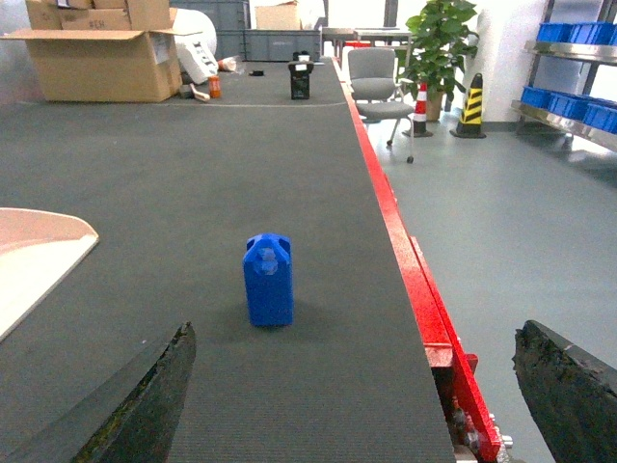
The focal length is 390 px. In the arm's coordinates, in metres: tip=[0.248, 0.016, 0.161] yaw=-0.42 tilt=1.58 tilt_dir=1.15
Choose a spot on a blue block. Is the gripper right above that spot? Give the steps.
Blue block: pixel (266, 260)
Spot straight below the gripper: below the image
Offset right in the image ~ -0.060 m
Offset up in the image ~ 0.237 m
Image right, in the arm's axes = (cos(yaw), sin(yaw)) = (cos(-0.42), sin(-0.42)) = (0.913, -0.408)
Image up, in the arm's axes = (-sin(yaw), cos(yaw)) = (0.408, 0.913)
Move = offset right * image right + offset up * image up = -0.060 * (0.913, -0.408) + 0.237 * (0.408, 0.913) = (0.042, 0.241) m
Goal = tip + move = (0.248, 0.016) + (0.042, 0.241) = (0.290, 0.257) m
Length of the move = sqrt(0.042**2 + 0.241**2) = 0.245 m
Lined up (within 0.02 m)? 0.245 >= 0.02, so no
